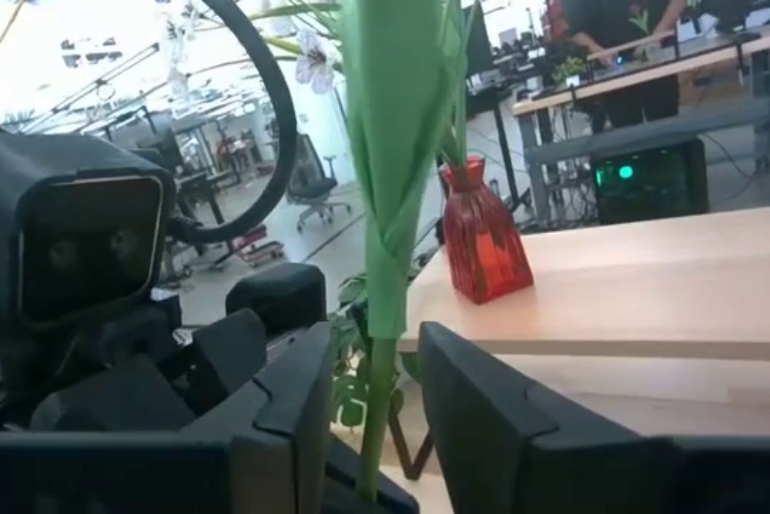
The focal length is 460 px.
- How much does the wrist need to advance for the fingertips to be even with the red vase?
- ~25.0 centimetres
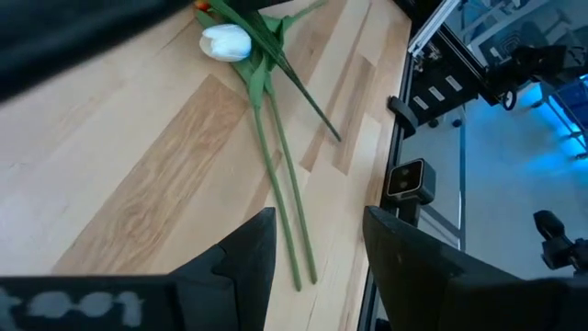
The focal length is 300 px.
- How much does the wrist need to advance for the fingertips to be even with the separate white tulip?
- ~18.5 centimetres
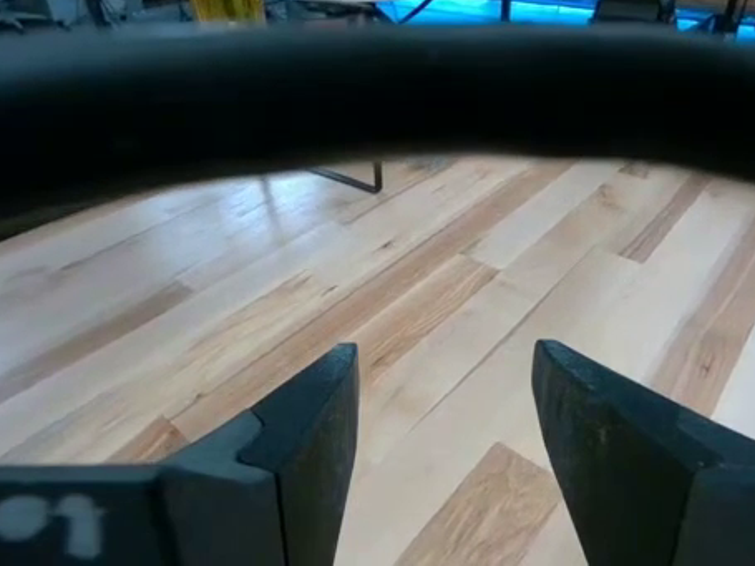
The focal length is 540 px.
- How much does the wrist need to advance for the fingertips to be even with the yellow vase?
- ~39.8 centimetres
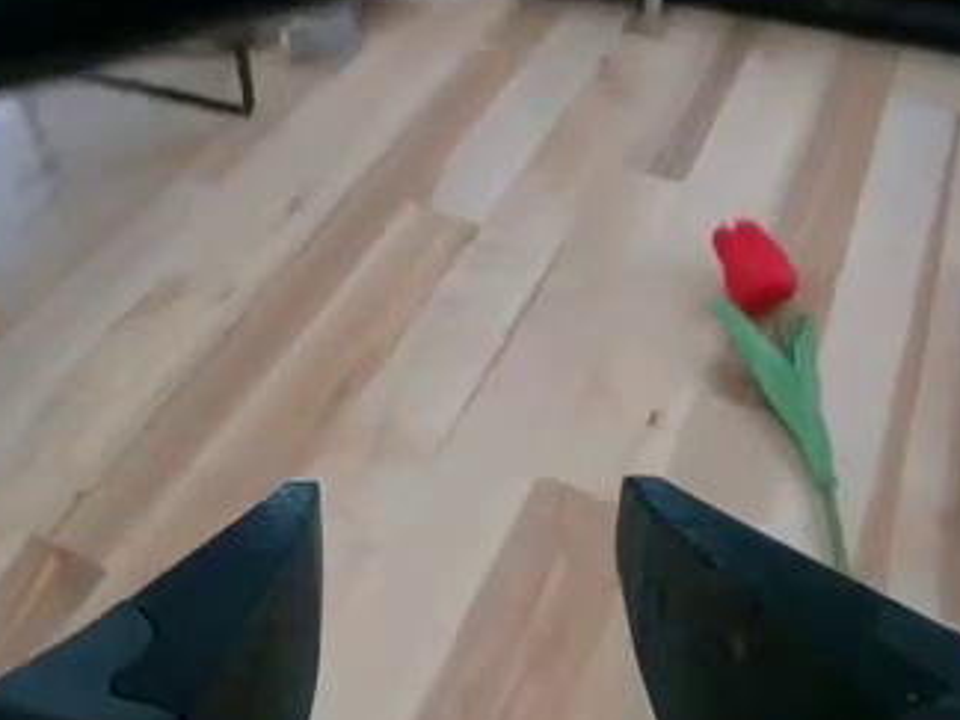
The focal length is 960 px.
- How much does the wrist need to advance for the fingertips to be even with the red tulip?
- ~33.9 centimetres
